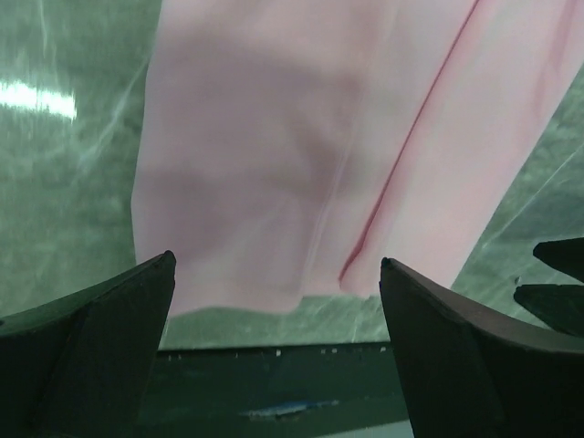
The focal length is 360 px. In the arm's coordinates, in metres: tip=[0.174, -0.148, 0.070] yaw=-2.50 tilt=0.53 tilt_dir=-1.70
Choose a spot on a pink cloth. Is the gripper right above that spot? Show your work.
Pink cloth: at (325, 137)
Where the gripper would land: (239, 201)
Gap right in the image ≈ 0.051 m
Gap up in the image ≈ 0.032 m
Image right, in the arm's axes = (cos(yaw), sin(yaw)) = (cos(-2.50), sin(-2.50)) = (-0.801, -0.598)
Image up, in the arm's axes = (-sin(yaw), cos(yaw)) = (0.598, -0.801)
Move = gap right * image right + gap up * image up = 0.051 * (-0.801, -0.598) + 0.032 * (0.598, -0.801) = (-0.022, -0.056) m
Goal = tip + move = (0.174, -0.148) + (-0.022, -0.056) = (0.152, -0.204) m
Distance to move = sqrt((-0.022)^2 + (-0.056)^2) = 0.060 m
Lined up (within 0.02 m)? 0.060 >= 0.02, so no
